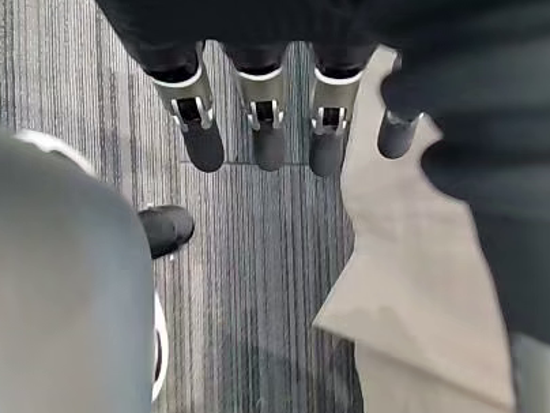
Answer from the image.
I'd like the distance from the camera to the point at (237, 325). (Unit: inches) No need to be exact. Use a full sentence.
The point at (237, 325) sits 24 inches from the camera.
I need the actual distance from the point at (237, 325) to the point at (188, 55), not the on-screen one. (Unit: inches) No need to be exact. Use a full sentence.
The Euclidean distance from the point at (237, 325) to the point at (188, 55) measures 21 inches.
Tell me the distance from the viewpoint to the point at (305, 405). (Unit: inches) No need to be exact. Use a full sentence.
The distance from the camera to the point at (305, 405) comes out to 25 inches.
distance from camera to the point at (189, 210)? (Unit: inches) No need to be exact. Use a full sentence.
Measured from the camera, the point at (189, 210) is 24 inches away.
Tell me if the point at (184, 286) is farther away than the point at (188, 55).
yes
